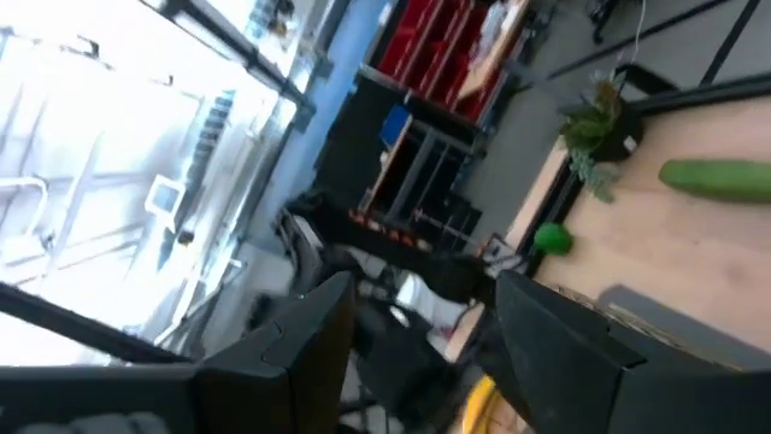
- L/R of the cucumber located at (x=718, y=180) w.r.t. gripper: right
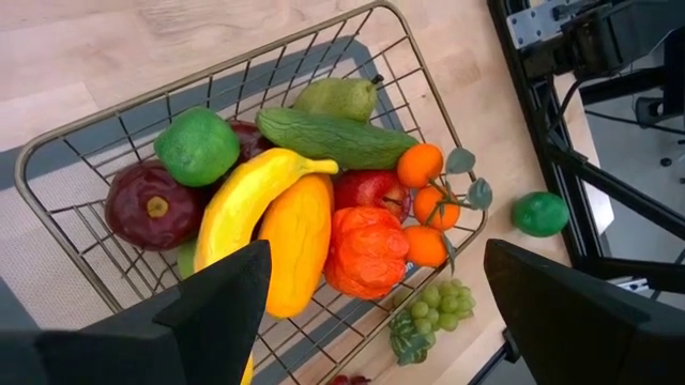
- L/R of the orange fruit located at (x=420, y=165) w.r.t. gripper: right
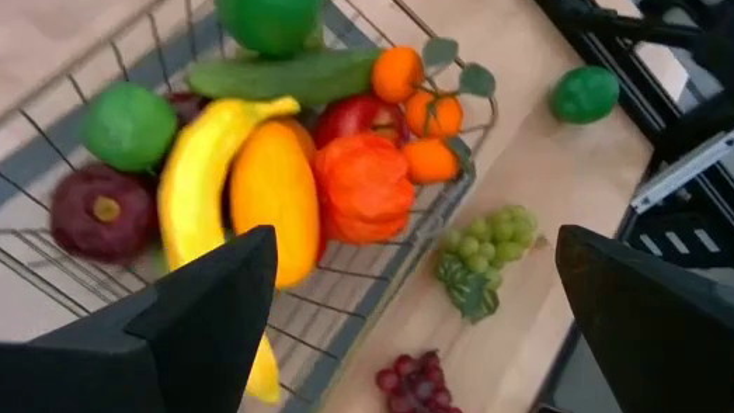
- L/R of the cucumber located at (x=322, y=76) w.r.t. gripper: left
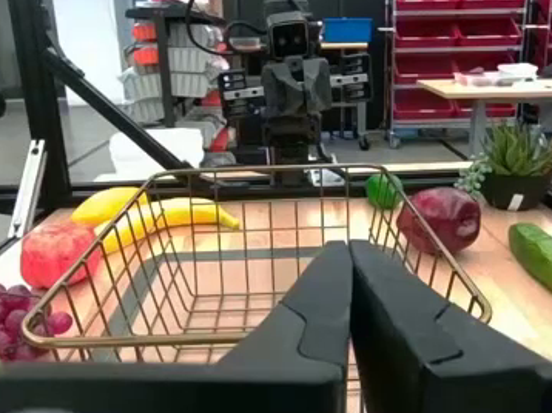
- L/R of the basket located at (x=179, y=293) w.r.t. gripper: left
